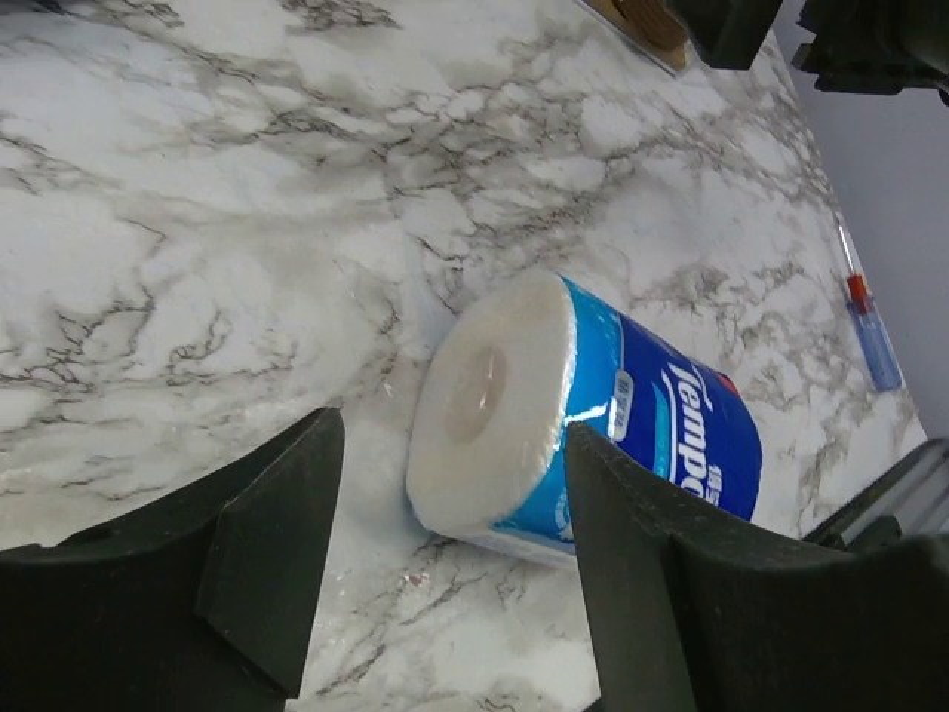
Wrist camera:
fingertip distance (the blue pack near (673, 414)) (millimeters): 97
